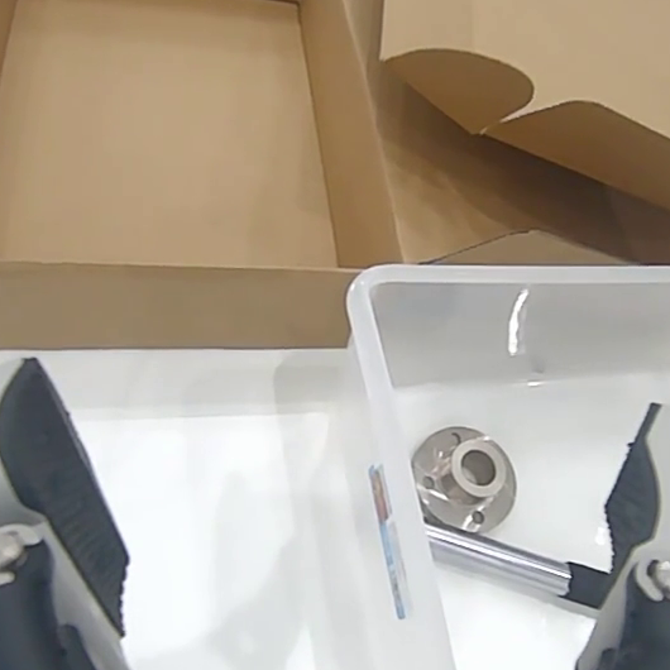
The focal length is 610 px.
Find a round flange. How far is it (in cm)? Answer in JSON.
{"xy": [462, 473], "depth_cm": 31.7}
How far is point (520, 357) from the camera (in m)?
0.34
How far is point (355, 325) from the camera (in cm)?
24.0
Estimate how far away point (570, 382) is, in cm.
36.7
